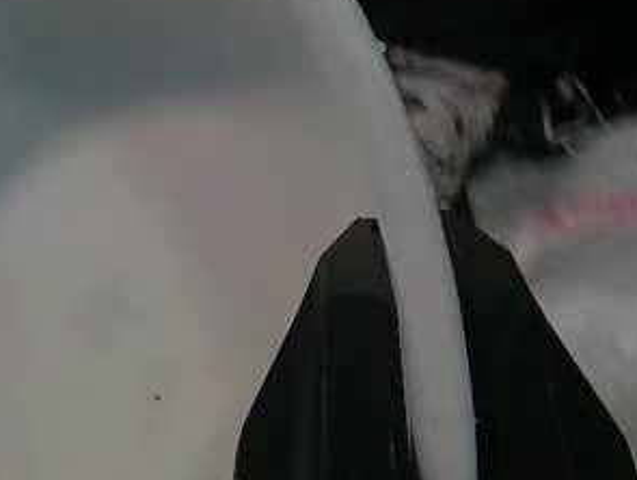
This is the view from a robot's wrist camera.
Operator: What's the z-distance of the bowl at (3,273) from the camera (centimeters)? Leave out the unit.
Robot: 13.8
Operator: Compute the depth of point (532,223) in camera coordinates. In centimeters, please. Leave out the unit.
Robot: 86.5
Operator: Which one is closer to the lens, point (340,18) or point (150,249), in this image?
Robot: point (340,18)
Operator: So how far away from us is point (210,388) in this picture (centimeters)? Leave out the unit.
Robot: 12.2
Operator: What's the range from the camera to point (199,364) (centimeters)? Leave out the unit.
Robot: 12.3
Operator: Point (165,256) — depth (centimeters)? Leave out the unit.
Robot: 12.5
